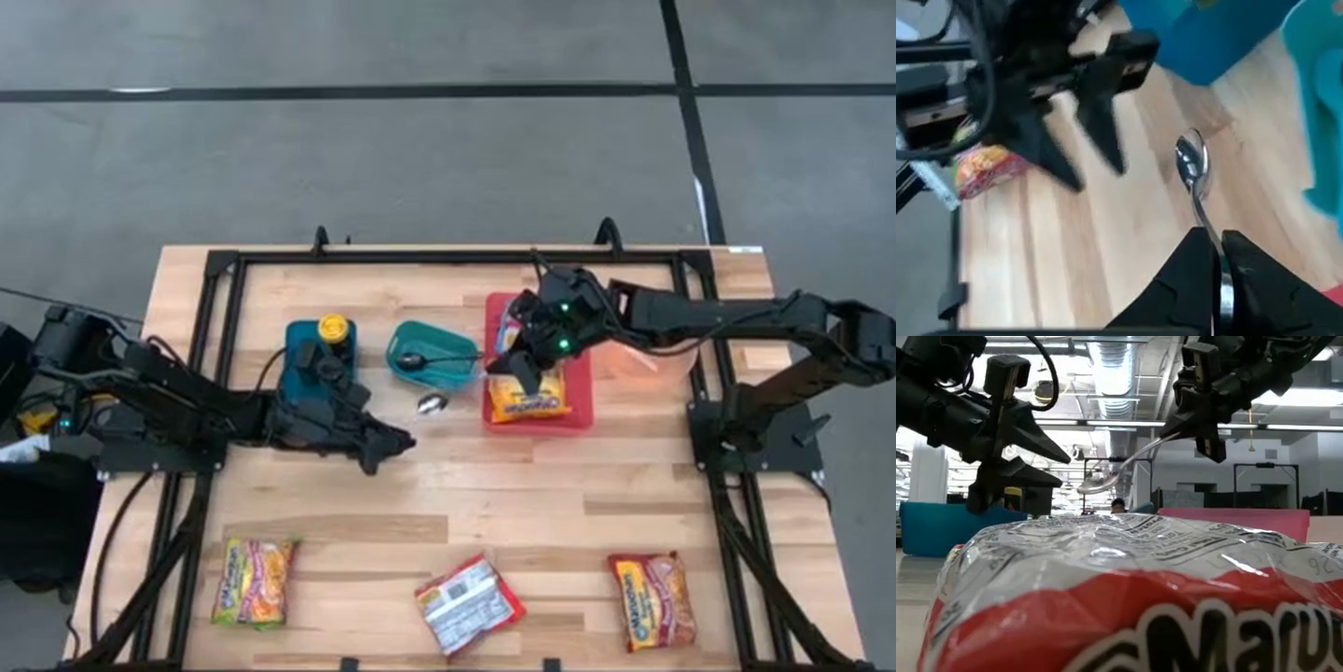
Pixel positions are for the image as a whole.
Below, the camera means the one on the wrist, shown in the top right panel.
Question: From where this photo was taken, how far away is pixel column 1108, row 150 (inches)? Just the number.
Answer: 10.9

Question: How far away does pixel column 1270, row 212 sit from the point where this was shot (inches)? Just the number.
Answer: 11.2

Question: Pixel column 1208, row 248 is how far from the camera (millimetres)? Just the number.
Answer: 88

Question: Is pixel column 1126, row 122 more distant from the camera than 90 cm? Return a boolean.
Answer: false

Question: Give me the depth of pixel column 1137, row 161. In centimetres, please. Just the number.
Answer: 40.1

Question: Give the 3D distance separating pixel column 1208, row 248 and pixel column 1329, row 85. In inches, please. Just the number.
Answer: 9.3

